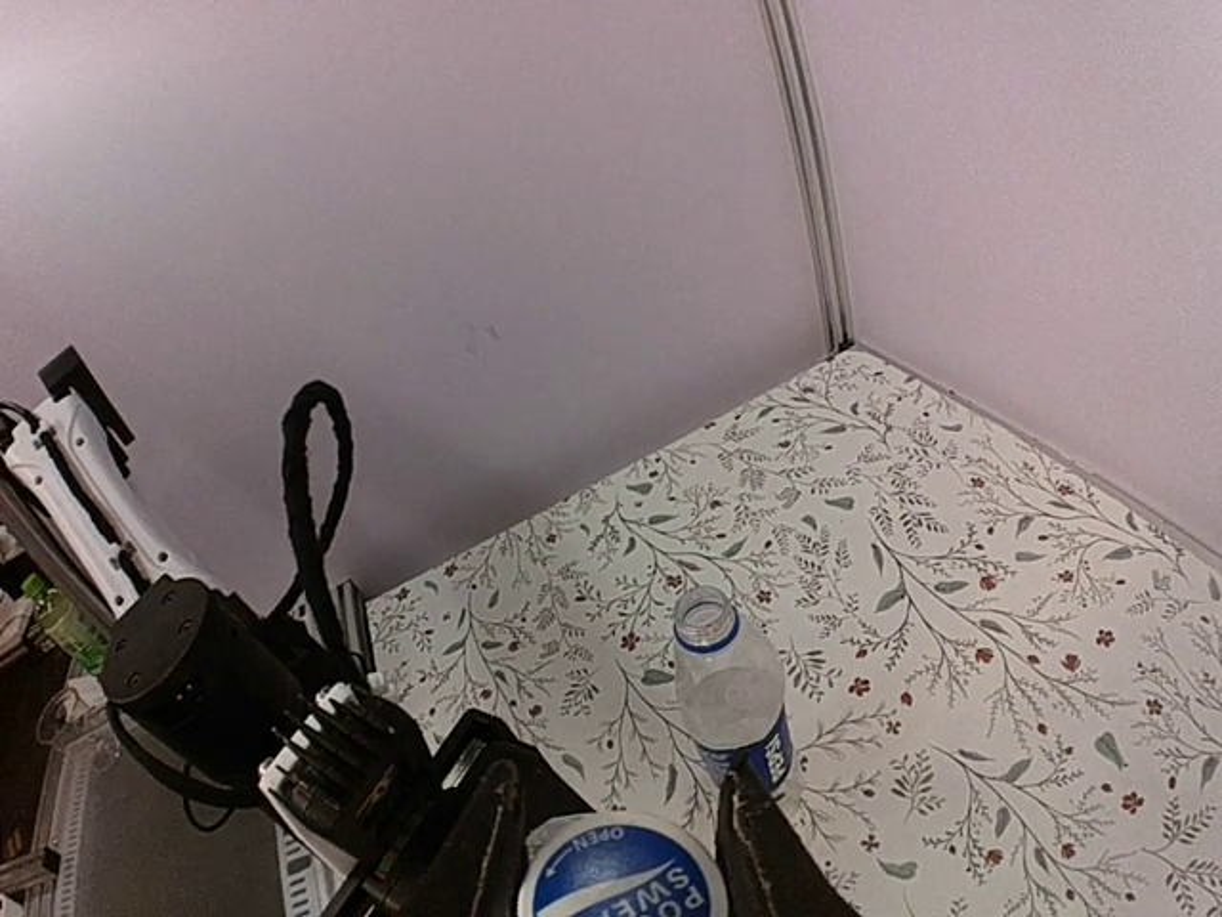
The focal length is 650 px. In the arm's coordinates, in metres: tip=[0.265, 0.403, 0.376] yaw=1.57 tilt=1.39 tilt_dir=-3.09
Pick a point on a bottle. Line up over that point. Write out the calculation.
Bottle: pixel (728, 667)
Where the gripper would land: below the image
Error right in the image ≈ 0.005 m
Error up in the image ≈ 0.132 m
Image right, in the arm's axes = (cos(yaw), sin(yaw)) = (cos(1.57), sin(1.57)) = (0.001, 1.000)
Image up, in the arm's axes = (-sin(yaw), cos(yaw)) = (-1.000, 0.001)
Move = error right × image right + error up × image up = 0.005 × (0.001, 1.000) + 0.132 × (-1.000, 0.001) = (-0.132, 0.005) m
New position = tip + move = (0.265, 0.403) + (-0.132, 0.005) = (0.133, 0.408) m
Length of the move = √((-0.132)² + 0.005²) = 0.132 m
Lined up before moving (within 0.02 m)? 0.132 ≥ 0.02, so no
